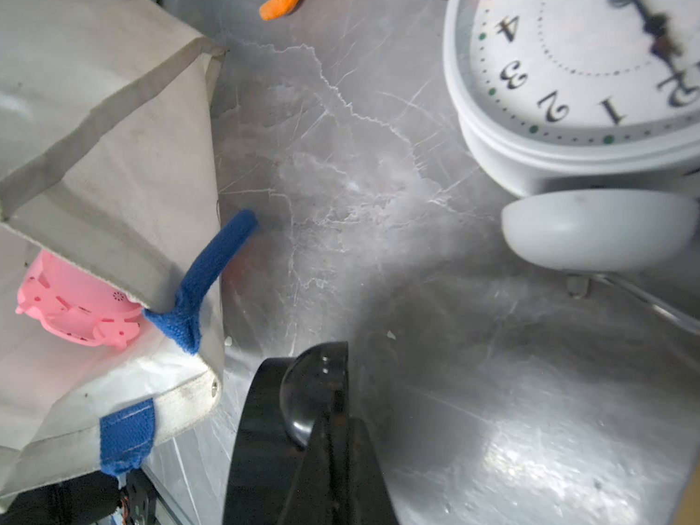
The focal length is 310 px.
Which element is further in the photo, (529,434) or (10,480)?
(10,480)

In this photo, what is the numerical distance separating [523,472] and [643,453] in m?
0.044

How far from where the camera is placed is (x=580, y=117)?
0.325ft

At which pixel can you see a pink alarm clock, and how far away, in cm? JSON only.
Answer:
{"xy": [77, 300], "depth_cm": 25.7}

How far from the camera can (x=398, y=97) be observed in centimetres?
18.9

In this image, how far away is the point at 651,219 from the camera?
8.6 cm

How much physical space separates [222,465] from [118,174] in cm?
26.1

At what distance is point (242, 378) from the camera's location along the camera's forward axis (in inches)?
10.83

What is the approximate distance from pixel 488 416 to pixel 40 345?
0.359 metres

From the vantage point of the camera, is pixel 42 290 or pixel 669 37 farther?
pixel 42 290

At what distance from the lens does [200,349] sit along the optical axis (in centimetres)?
18.4

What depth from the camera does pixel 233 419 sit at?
0.282 meters

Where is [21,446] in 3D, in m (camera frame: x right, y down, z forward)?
(-0.236, 0.122, 0.209)

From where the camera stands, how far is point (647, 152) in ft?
0.281

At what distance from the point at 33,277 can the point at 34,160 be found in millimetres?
185

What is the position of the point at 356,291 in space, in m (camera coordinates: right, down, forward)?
(0.004, 0.017, 0.204)

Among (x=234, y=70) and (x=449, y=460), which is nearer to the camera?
(x=449, y=460)

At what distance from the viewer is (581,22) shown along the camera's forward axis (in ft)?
0.329
